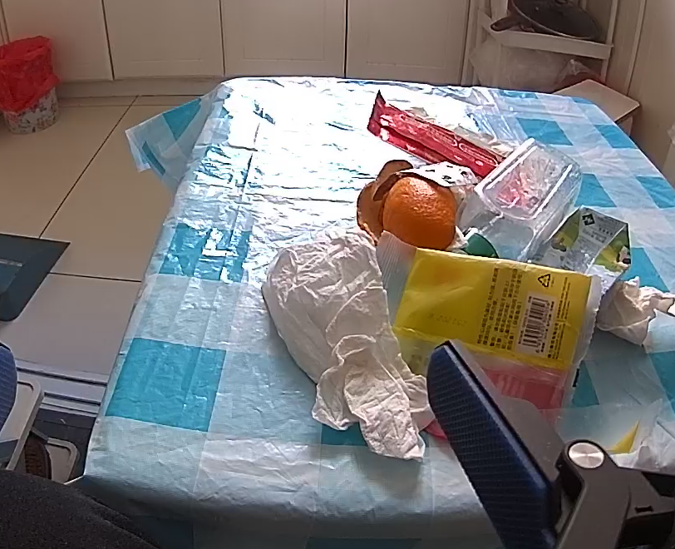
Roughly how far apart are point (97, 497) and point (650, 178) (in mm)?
566

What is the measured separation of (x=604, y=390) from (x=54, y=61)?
1691mm

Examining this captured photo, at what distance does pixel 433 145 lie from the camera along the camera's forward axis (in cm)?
41.2

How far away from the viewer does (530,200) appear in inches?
12.91

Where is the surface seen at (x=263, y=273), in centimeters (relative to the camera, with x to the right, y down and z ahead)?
(-5.0, -0.1, 34.2)

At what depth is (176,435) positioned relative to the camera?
9.48 inches

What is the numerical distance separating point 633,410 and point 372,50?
1.376m

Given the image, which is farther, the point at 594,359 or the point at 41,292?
the point at 41,292

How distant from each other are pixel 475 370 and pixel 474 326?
176mm

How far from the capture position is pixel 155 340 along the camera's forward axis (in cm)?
28.5

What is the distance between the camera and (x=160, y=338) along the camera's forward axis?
0.941 ft

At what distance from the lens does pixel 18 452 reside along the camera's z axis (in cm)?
45.9

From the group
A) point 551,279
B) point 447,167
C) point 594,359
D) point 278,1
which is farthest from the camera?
point 278,1

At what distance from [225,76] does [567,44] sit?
40.31 inches

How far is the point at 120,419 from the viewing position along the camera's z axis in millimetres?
242

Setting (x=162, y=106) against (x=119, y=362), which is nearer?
(x=119, y=362)

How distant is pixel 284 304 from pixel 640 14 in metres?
1.285

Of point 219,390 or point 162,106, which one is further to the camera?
point 162,106

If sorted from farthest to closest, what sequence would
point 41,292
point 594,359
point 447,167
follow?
1. point 41,292
2. point 447,167
3. point 594,359

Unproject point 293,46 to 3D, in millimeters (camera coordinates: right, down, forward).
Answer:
(-114, -670, 1413)

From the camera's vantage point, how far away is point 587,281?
0.257m

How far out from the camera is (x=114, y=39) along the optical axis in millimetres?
1343

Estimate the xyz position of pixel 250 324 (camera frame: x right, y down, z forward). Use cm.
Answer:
(-5.1, 3.1, 30.5)
